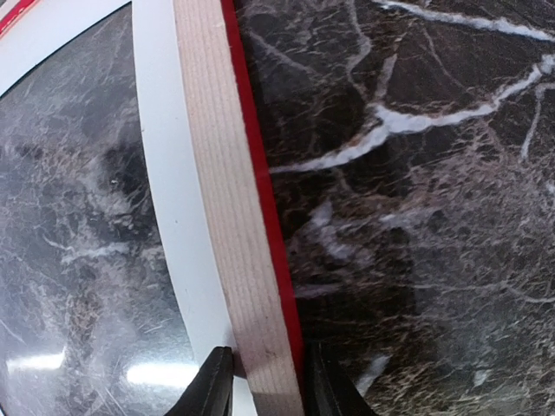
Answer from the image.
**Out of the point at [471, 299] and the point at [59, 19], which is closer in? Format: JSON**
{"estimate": "point at [471, 299]"}

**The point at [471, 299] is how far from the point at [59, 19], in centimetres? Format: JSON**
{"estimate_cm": 23.2}

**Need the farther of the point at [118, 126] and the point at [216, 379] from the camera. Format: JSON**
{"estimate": "point at [118, 126]"}

